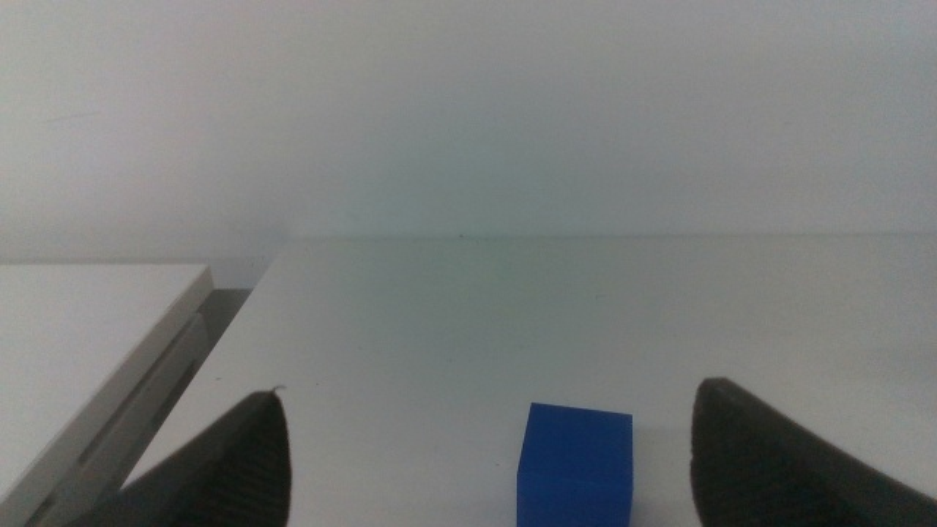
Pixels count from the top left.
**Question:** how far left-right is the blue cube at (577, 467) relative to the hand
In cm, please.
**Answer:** 4.4 cm right or so.

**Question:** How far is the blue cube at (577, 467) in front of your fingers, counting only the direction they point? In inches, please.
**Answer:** 5.5 in along the approach axis.

